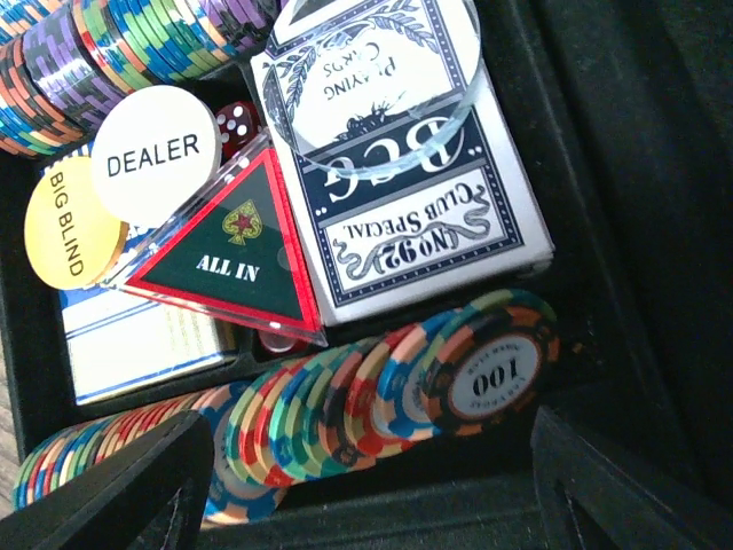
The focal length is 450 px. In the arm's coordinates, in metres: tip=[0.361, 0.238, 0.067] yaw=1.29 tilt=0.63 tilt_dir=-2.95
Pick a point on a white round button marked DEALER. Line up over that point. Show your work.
White round button marked DEALER: pixel (156, 154)
Spot straight below the gripper: (394, 419)
Gap right in the image ≈ -0.079 m
Gap up in the image ≈ 0.078 m
Image right, in the arm's axes = (cos(yaw), sin(yaw)) = (cos(1.29), sin(1.29)) = (0.277, 0.961)
Image up, in the arm's axes = (-sin(yaw), cos(yaw)) = (-0.961, 0.277)
Move = gap right × image right + gap up × image up = -0.079 × (0.277, 0.961) + 0.078 × (-0.961, 0.277) = (-0.097, -0.054) m
Target = tip + move = (0.361, 0.238) + (-0.097, -0.054) = (0.264, 0.184) m
Length of the move = √((-0.097)² + (-0.054)²) = 0.111 m
Lined up before moving (within 0.02 m)? 0.111 ≥ 0.02, so no
